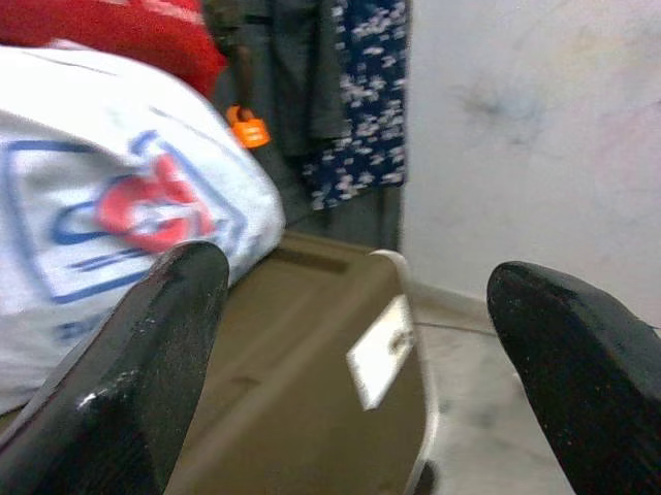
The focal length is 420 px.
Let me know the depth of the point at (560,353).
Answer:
0.074 meters
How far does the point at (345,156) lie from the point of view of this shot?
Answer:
1.021 meters
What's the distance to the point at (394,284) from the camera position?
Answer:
0.385 meters
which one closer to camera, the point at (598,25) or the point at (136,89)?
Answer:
The point at (136,89)
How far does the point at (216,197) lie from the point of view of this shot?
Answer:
0.343 meters
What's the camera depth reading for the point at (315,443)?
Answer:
0.272 meters
